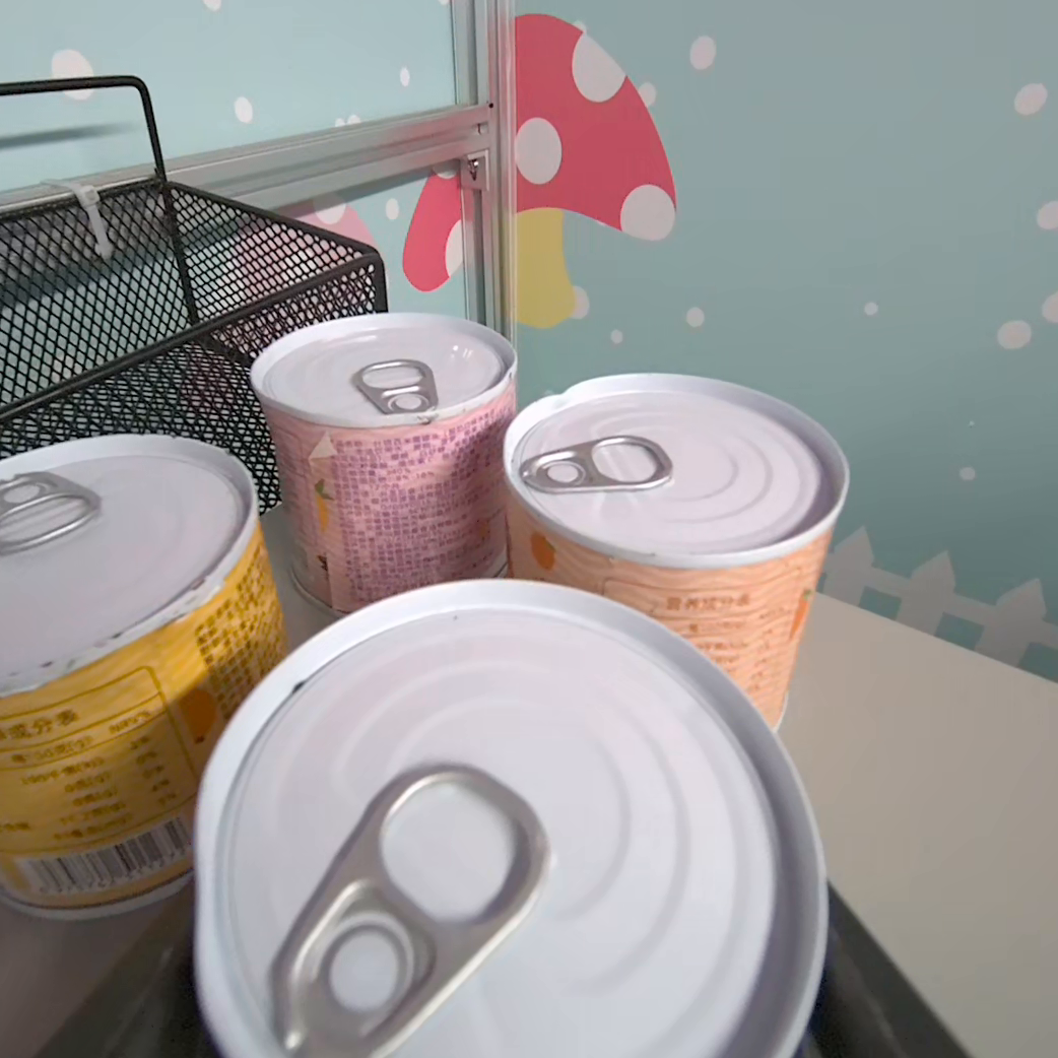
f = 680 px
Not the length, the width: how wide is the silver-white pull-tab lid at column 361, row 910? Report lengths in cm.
1.9 cm
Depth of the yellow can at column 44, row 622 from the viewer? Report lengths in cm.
11.3 cm
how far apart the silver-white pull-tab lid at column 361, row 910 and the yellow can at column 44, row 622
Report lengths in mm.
75 mm
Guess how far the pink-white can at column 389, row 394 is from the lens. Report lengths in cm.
18.1 cm
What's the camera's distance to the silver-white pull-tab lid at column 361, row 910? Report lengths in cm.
7.5 cm
